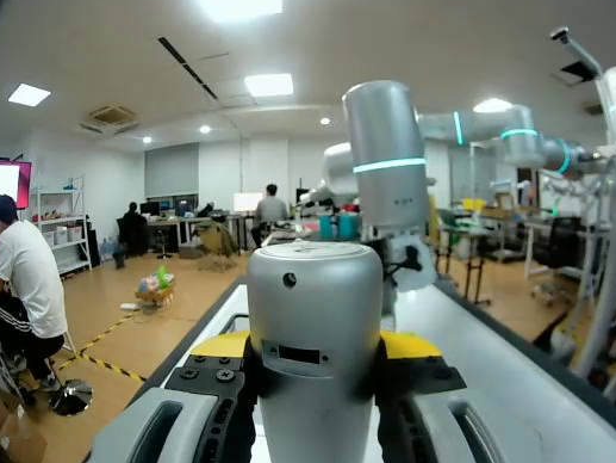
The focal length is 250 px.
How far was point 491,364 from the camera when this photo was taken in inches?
11.26

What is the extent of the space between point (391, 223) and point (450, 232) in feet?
7.478

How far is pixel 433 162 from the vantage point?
4.225m

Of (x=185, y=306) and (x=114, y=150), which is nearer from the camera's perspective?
(x=185, y=306)

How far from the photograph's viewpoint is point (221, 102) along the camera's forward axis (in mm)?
3421

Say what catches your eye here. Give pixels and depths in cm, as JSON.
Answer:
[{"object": "grey probe", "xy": [315, 337], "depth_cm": 7.3}]

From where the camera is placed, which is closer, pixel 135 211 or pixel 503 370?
pixel 503 370

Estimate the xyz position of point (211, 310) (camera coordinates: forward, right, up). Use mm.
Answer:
(584, -245, -200)

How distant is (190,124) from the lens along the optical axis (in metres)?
4.015

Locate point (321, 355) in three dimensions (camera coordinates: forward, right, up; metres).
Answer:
(0.073, 0.004, -0.039)

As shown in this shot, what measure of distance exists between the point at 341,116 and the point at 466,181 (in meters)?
2.736

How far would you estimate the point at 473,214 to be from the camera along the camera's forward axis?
3.965 metres

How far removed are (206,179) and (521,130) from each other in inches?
213.51

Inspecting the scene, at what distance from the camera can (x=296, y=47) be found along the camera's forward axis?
2118mm

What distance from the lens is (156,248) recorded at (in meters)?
4.776

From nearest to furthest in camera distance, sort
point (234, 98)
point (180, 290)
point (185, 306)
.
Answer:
1. point (185, 306)
2. point (180, 290)
3. point (234, 98)

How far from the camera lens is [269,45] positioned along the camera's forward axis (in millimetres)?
2059

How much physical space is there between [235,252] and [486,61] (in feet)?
14.273
